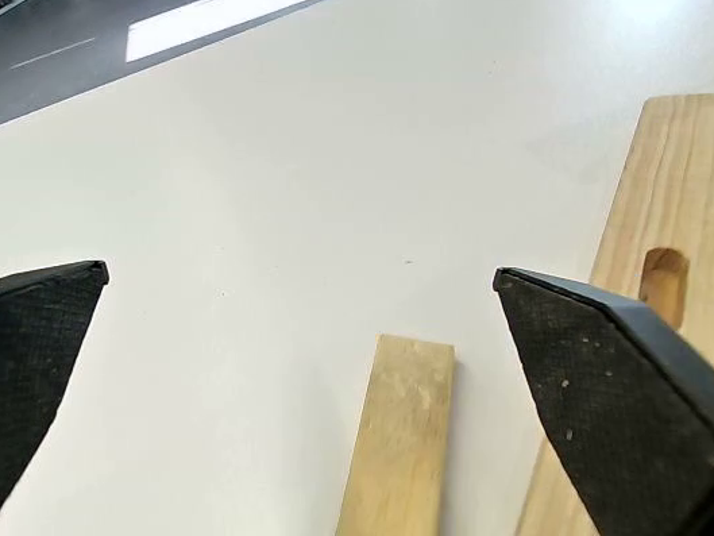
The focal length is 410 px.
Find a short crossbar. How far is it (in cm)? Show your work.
Pixel: (398, 442)
Endpoints: (357, 434), (446, 445)
Size in pixels = sqrt((446 - 357)^2 + (445 - 434)^2) = 90 px
Real size: about 2.6 cm
Distance = focal length * real size / size in pixels = 410 * 2.6 / 90 = 11.8 cm
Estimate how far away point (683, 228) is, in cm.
13.7
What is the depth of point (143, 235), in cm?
23.3
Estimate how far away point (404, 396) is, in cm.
12.9
